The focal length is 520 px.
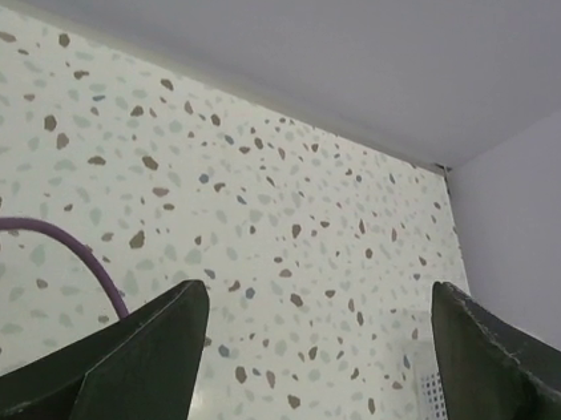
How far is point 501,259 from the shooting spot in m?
0.94

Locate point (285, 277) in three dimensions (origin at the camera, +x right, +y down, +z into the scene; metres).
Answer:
(0.007, 0.088, 0.689)

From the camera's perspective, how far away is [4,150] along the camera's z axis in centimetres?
54.8

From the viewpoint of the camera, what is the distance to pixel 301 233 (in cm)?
73.7

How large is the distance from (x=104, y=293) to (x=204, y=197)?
17.5cm

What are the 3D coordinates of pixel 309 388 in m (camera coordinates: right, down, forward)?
(0.036, 0.220, 0.640)

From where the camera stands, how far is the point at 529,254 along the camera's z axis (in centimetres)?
89.3

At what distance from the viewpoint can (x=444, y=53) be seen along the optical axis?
2.473 ft

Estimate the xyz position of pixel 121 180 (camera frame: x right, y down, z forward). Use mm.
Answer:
(-177, -34, 609)

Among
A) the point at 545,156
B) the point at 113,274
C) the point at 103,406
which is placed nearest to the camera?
the point at 103,406

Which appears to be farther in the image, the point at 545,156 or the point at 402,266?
the point at 545,156

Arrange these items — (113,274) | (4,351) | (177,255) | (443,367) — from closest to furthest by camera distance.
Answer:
(443,367)
(4,351)
(113,274)
(177,255)

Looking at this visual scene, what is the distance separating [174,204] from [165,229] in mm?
36

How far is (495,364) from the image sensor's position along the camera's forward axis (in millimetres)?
84

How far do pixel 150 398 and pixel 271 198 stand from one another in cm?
62.6

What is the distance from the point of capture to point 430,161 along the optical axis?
3.399 feet

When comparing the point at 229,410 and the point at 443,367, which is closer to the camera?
the point at 443,367

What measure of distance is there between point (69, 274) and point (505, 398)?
51.7 centimetres

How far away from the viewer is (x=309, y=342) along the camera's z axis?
66.9 centimetres

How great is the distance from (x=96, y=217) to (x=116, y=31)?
0.26m

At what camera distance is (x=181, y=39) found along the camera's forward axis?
2.305 ft

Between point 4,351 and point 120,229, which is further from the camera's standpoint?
point 120,229

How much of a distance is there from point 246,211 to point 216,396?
23.6 cm
